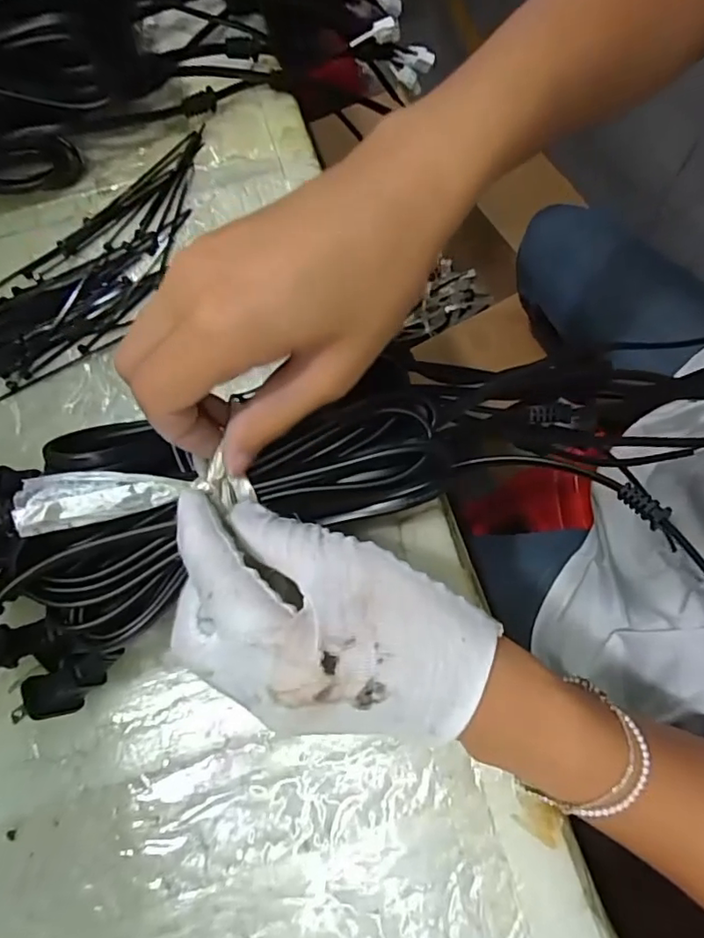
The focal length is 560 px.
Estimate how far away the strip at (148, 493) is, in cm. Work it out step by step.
Endpoints: (11, 517), (249, 481)
Real size: about 9.4 cm
Apparent size = sqrt((249 - 11)^2 + (517 - 481)^2) = 241 px
Depth = focal length * real size / apparent size = 560 * 9.4 / 241 = 21.8 cm
